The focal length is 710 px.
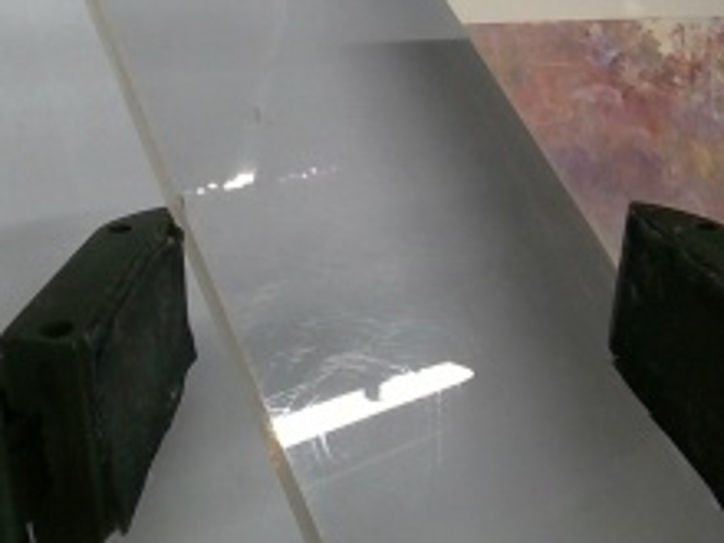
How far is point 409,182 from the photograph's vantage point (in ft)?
0.520

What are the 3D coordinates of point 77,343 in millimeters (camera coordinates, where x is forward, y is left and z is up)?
(65, 26, -7)

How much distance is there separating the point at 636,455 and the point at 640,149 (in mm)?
69

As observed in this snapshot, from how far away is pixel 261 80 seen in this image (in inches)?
5.86

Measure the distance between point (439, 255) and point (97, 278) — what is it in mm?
92

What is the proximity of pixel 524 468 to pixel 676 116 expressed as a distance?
0.079 m

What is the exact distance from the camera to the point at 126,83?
12.8cm

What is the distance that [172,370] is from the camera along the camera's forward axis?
9.0cm

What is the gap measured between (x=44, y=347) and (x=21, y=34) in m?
0.086

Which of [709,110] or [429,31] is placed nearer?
[709,110]

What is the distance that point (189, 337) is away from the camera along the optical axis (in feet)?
0.319

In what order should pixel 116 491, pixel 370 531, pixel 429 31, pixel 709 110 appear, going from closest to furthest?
pixel 116 491 < pixel 370 531 < pixel 709 110 < pixel 429 31

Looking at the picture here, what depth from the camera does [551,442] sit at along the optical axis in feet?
0.500

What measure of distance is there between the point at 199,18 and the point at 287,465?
92 millimetres

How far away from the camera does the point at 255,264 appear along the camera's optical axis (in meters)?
0.134

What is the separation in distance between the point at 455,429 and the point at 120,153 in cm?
8.3

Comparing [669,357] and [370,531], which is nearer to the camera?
[669,357]

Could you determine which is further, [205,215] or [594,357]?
[594,357]

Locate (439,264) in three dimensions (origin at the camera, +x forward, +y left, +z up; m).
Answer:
(0.155, -0.017, 0.001)

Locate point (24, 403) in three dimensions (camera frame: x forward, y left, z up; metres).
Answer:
(0.066, 0.032, -0.012)

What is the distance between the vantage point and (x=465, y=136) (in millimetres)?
172

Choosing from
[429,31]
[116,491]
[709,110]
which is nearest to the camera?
[116,491]

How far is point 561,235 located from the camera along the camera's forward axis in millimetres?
176
